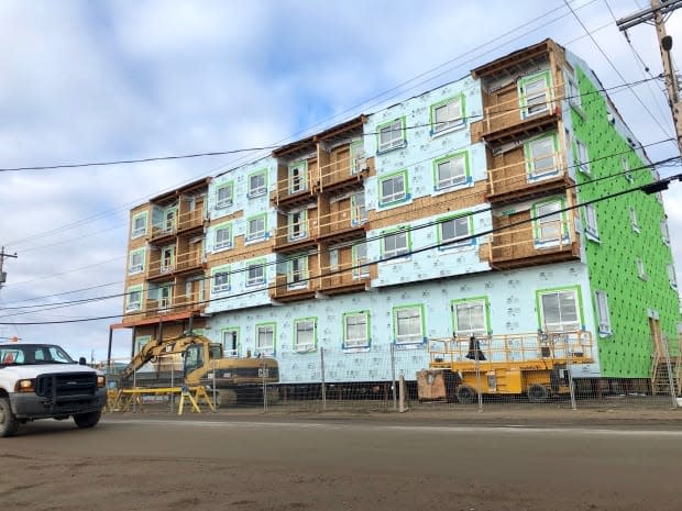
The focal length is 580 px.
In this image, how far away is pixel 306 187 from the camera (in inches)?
1356

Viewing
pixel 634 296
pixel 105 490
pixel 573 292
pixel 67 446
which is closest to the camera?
pixel 105 490

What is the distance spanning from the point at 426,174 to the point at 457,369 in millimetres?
10584

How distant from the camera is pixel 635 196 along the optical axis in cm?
3228

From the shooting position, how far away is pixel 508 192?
24656 mm

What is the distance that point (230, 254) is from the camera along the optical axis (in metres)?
36.8

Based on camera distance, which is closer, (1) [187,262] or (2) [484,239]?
(2) [484,239]

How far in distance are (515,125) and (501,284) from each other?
680cm

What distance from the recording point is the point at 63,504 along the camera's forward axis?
6180 millimetres

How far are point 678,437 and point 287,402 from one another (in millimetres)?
16955

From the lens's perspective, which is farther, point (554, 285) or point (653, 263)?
point (653, 263)

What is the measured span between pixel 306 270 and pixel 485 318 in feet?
39.0

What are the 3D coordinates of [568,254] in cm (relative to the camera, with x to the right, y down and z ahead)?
(889, -4, 2275)

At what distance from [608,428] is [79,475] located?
994cm

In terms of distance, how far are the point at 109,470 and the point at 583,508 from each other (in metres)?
6.12

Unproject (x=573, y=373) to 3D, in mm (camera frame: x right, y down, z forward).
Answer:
(8845, 4475, 22109)

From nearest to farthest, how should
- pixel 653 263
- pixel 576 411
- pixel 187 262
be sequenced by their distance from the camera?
pixel 576 411 → pixel 653 263 → pixel 187 262

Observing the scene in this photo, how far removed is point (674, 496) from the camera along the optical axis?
5789 mm

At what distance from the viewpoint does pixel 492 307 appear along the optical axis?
82.4ft

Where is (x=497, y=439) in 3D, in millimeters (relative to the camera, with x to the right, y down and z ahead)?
(2740, 3211, 10164)

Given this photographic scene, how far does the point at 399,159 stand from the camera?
29.3 metres

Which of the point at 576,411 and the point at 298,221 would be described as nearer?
the point at 576,411

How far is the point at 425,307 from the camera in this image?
89.9 feet
